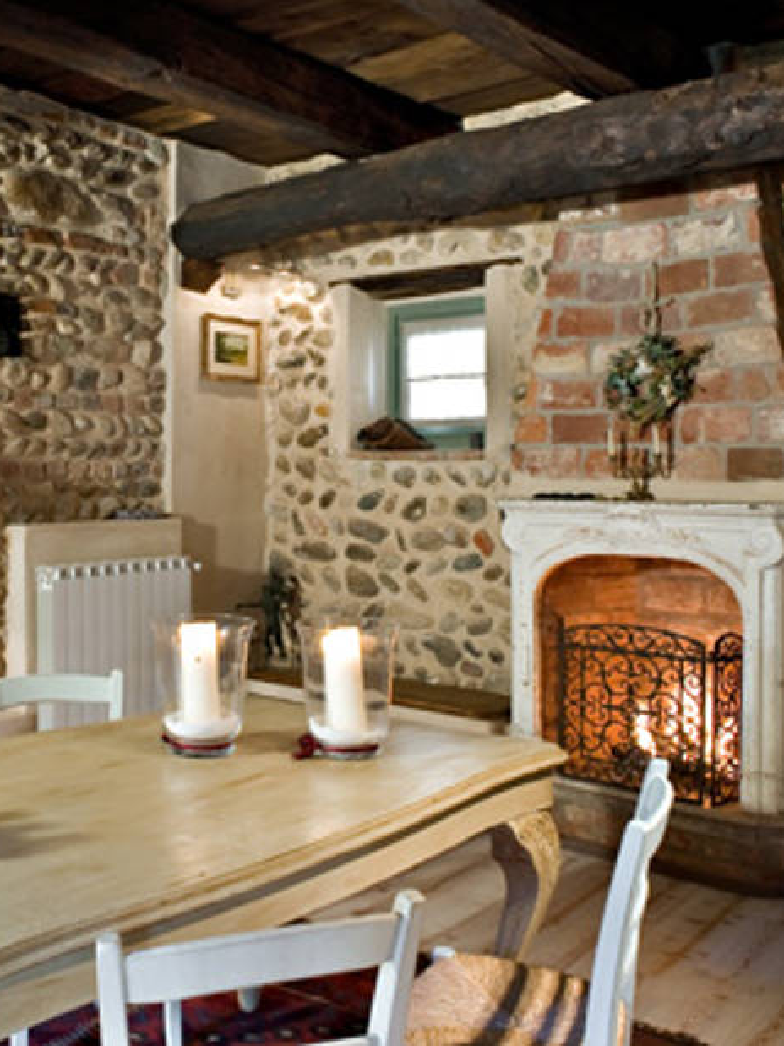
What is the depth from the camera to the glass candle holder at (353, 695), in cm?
226.0
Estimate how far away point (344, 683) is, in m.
2.250
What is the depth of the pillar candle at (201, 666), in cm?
224.6
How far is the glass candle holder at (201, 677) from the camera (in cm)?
225.2
